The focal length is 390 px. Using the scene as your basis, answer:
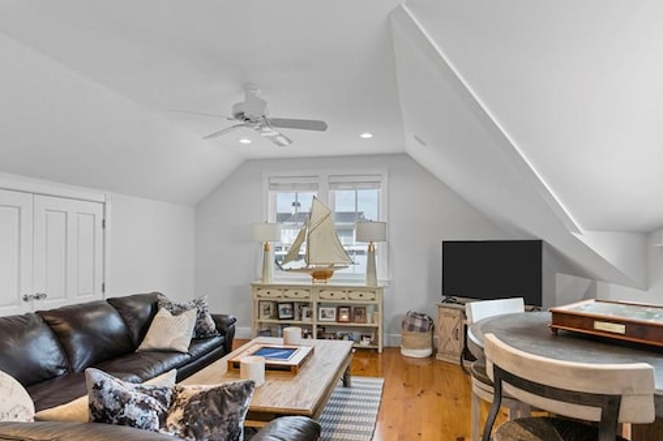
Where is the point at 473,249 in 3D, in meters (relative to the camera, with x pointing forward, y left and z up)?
(4.21, -1.56, -0.33)

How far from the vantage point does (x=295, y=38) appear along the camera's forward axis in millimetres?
2271

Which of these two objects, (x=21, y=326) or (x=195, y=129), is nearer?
(x=21, y=326)

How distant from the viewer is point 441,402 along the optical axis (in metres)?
3.09

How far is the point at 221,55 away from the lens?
2.50 m

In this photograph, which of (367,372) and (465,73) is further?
(367,372)

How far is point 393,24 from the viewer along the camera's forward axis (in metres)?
2.04

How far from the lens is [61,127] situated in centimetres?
314

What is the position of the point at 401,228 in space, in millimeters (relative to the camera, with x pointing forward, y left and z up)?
(4969, -901, -115)

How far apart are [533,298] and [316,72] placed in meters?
2.95

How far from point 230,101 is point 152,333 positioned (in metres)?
2.00

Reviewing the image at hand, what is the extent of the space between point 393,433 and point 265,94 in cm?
265

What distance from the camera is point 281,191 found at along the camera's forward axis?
17.7 ft

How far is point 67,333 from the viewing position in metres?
2.83

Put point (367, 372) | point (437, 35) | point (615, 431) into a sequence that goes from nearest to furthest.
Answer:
1. point (615, 431)
2. point (437, 35)
3. point (367, 372)

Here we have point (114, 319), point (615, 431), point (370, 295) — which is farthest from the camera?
point (370, 295)

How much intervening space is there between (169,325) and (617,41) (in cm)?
342

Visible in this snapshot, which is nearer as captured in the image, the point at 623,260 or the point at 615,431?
the point at 615,431

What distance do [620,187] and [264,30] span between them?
2245mm

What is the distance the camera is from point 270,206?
5399mm

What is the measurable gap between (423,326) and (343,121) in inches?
95.1

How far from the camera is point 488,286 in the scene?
4037 mm

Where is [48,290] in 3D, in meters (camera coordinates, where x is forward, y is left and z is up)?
(3.58, 2.48, -0.62)
